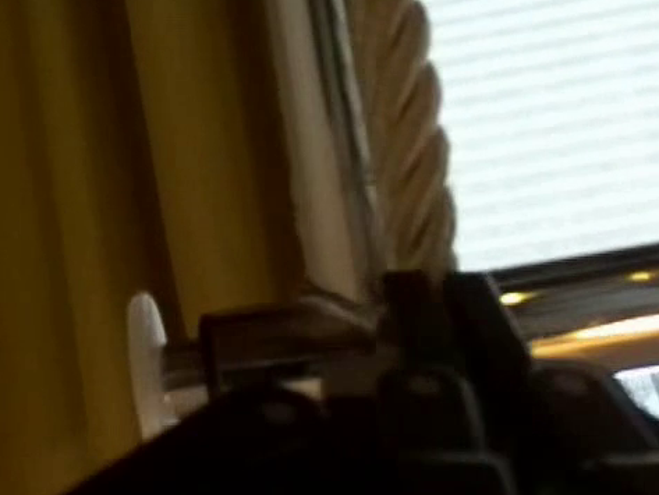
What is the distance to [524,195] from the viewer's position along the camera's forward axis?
1.075m

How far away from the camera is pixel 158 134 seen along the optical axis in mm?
912

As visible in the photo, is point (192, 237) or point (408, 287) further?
point (192, 237)

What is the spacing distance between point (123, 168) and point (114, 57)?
0.345ft

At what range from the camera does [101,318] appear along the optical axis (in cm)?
95.3

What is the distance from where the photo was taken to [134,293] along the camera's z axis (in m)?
0.954

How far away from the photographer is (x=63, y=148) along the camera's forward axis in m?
0.948

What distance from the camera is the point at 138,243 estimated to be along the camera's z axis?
3.157 ft

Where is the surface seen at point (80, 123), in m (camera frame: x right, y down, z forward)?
(-0.236, -0.117, 0.948)

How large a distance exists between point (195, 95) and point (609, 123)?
1.461ft

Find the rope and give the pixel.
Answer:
[396,16]

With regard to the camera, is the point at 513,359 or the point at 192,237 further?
the point at 192,237

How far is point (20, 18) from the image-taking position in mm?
993

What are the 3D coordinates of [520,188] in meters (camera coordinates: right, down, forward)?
(0.195, -0.061, 1.075)

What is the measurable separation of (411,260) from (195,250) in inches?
29.77

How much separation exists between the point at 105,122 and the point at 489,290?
0.847 meters

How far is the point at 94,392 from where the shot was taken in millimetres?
963
